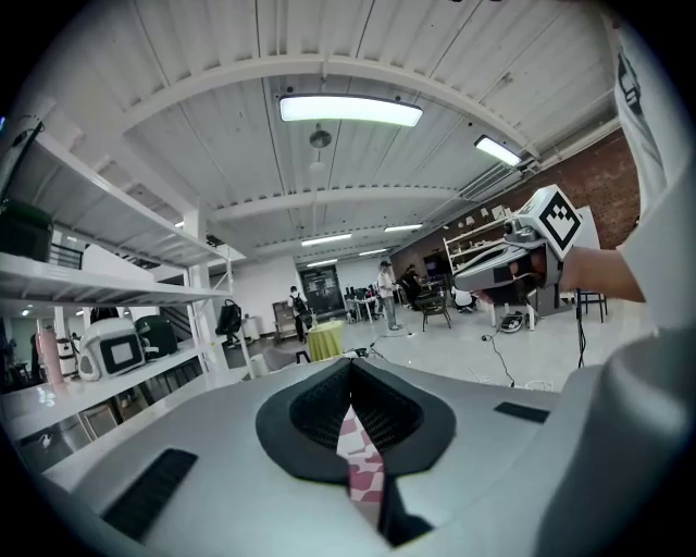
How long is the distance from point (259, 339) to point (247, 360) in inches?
144.20

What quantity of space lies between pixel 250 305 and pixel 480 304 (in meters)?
6.188

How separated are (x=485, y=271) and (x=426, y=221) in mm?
5249

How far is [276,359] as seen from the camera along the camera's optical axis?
1.471m

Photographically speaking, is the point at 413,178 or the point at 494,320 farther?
the point at 413,178

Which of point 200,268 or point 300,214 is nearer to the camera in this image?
point 200,268

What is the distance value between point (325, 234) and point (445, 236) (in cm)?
355.4

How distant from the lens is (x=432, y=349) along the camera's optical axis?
2.220 meters

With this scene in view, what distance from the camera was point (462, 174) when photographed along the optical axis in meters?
2.599

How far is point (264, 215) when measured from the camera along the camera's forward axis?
2809 mm

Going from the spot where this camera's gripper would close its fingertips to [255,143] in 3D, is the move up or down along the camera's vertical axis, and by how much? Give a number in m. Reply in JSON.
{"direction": "up", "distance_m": 1.489}

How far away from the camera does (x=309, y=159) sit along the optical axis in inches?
71.29

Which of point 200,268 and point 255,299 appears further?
point 255,299

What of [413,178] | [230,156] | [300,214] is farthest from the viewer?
[300,214]

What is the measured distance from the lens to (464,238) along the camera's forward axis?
3819mm

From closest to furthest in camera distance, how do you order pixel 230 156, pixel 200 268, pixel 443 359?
pixel 230 156 → pixel 200 268 → pixel 443 359

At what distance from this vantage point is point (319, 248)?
4865mm

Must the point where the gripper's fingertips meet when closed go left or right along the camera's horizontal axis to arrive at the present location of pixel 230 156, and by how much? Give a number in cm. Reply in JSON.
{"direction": "left", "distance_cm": 133.6}

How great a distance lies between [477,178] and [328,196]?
124.13 inches

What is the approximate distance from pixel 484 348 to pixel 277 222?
4.183m

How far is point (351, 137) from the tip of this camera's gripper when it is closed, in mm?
2282

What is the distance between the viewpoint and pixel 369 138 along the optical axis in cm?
166.7

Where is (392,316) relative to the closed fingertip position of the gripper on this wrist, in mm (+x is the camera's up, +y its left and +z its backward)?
(-878, -1027, -3659)

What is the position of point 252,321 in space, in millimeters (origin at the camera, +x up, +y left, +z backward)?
(-1370, 2936, -4530)

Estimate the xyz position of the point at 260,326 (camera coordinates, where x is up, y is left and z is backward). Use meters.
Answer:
(-1.528, 2.686, -4.541)

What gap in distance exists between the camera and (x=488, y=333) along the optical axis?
2036 mm

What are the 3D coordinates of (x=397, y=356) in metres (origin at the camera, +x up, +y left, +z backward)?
(-1.237, -0.762, -2.349)
